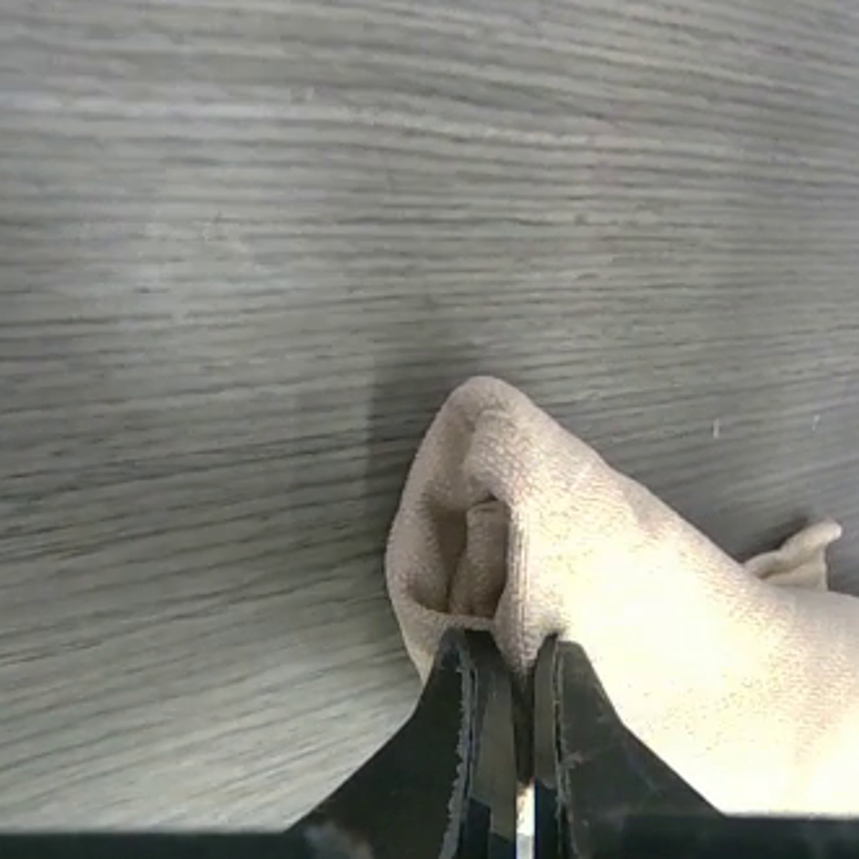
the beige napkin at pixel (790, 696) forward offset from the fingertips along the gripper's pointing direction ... 0.02 m.
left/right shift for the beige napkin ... 0.05 m right.
